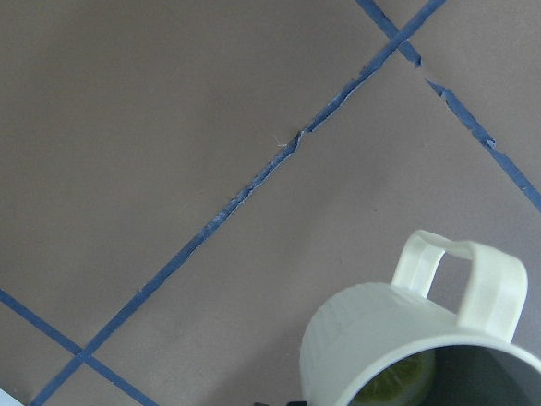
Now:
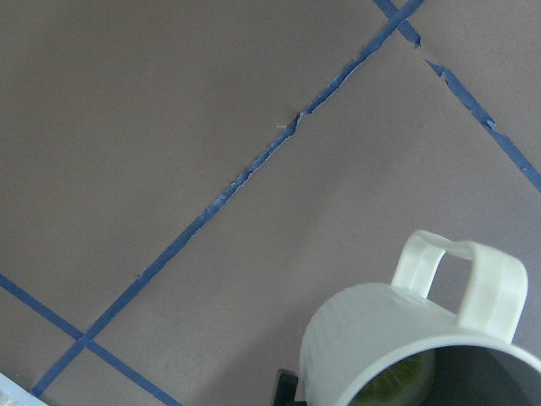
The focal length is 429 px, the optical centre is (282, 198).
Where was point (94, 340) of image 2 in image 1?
[93, 355]
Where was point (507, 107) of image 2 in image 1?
[507, 127]
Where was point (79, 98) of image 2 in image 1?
[81, 115]
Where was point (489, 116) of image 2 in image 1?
[489, 136]
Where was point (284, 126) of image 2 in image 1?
[285, 144]
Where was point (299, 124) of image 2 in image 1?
[300, 142]
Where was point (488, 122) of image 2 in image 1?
[488, 141]
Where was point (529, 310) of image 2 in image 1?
[529, 328]
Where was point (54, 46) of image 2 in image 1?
[57, 64]
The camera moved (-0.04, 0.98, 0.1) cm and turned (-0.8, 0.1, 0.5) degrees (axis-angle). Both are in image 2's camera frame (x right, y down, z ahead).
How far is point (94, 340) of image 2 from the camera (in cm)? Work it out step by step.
Match in image 1: (93, 355)
Lens distortion: small
With the camera's turn undone = (93, 355) rotated by (0.8, -0.1, -0.5) degrees = (94, 350)
Shift in y = 350 - 340 = 10 px
Pixels from centre = 350 - 198 = 152 px
Depth = (focal length × move down - pixels from centre × move ahead) / shift = (429 × 0.98 - 152 × 0.1) / 10 = (420.42 - 15.2) / 10 = 405.22 / 10 = 40.5 cm
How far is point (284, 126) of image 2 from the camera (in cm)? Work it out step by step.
Match in image 1: (285, 144)
Lens distortion: small
With the camera's turn undone = (285, 144) rotated by (0.8, -0.1, -0.5) degrees = (284, 138)
Shift in y = 138 - 126 = 12 px
Pixels from centre = 138 - 198 = -60 px
Depth = (focal length × move down - pixels from centre × move ahead) / shift = (429 × 0.98 - (-60) × 0.1) / 12 = (420.42 - (-6)) / 12 = 426.42 / 12 = 35.5 cm
